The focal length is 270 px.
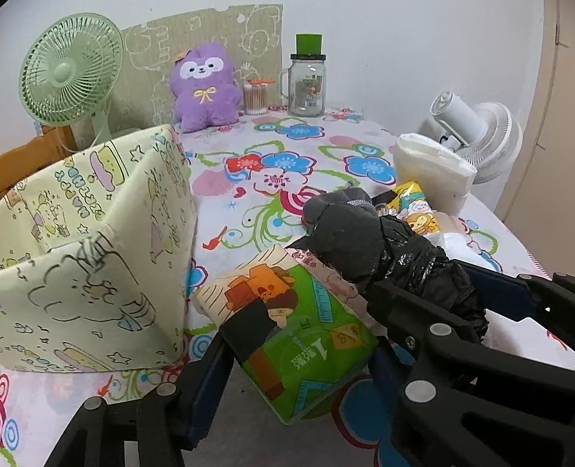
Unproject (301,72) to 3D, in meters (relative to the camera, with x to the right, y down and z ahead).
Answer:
(0.025, -0.333, 0.474)

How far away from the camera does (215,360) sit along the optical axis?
0.087 metres

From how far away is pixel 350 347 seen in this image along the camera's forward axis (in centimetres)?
10.1

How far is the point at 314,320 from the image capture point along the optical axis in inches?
4.26

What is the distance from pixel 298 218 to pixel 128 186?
0.536 ft

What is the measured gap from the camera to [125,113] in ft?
1.756

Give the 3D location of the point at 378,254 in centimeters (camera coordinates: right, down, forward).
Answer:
(4.5, 1.0, 12.5)

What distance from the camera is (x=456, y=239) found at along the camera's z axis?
0.176 metres

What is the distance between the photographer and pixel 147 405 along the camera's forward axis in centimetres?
5.8

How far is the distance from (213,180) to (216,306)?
233mm

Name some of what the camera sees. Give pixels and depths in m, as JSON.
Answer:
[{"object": "green tissue pack", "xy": [297, 339], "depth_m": 0.100}, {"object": "yellow fabric storage box", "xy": [79, 270], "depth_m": 0.076}]

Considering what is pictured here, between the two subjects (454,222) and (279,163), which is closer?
(454,222)

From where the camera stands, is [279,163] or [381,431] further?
[279,163]

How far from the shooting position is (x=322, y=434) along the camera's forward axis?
10.7 cm

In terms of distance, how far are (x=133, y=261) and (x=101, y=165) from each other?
152 millimetres

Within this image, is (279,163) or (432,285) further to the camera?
(279,163)

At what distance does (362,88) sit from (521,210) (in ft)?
3.066

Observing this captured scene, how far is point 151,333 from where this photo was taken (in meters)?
0.109
